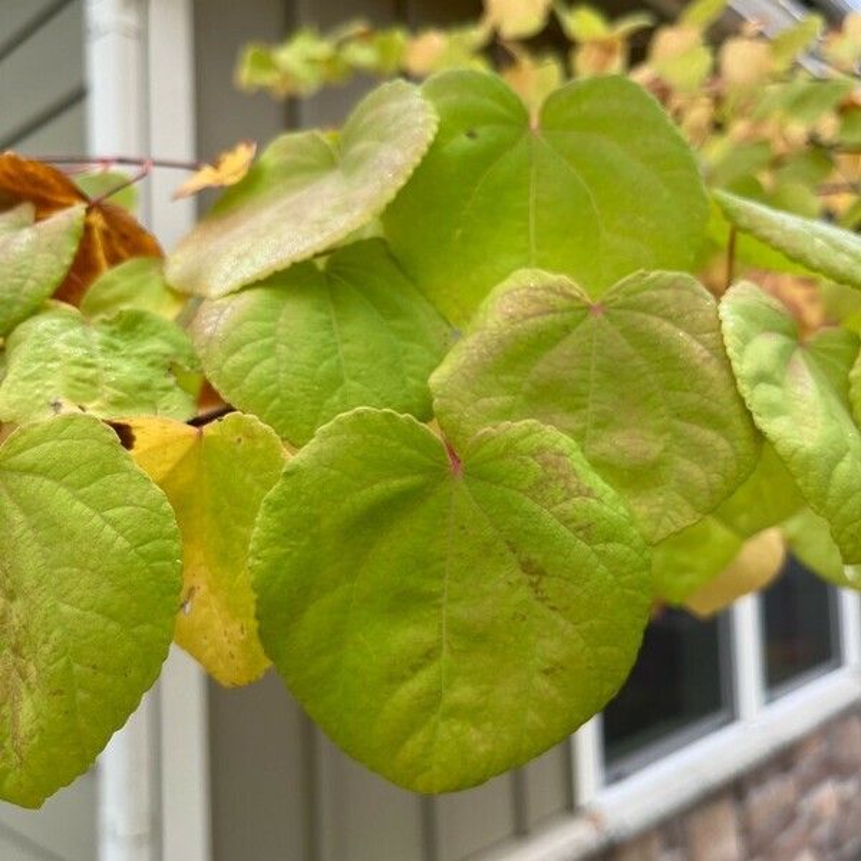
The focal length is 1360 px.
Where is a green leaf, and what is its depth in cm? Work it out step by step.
Pixel: (447, 593)
Endpoints: (254, 538), (636, 650)
Size in the image = sqrt((636 - 254)**2 + (650 - 538)**2) = 398 px
Physical size ~ 7.3 cm
Distance = focal length * physical size / size in the image = 1360 * 7.3 / 398 = 24.9 cm
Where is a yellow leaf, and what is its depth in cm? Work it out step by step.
Pixel: (214, 528)
Endpoints: (200, 428), (231, 683)
Size in the image = sqrt((231 - 200)**2 + (683 - 428)**2) = 257 px
Physical size ~ 5.1 cm
Distance = focal length * physical size / size in the image = 1360 * 5.1 / 257 = 27.0 cm
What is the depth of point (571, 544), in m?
0.25
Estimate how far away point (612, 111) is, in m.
0.32
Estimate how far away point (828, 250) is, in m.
0.30
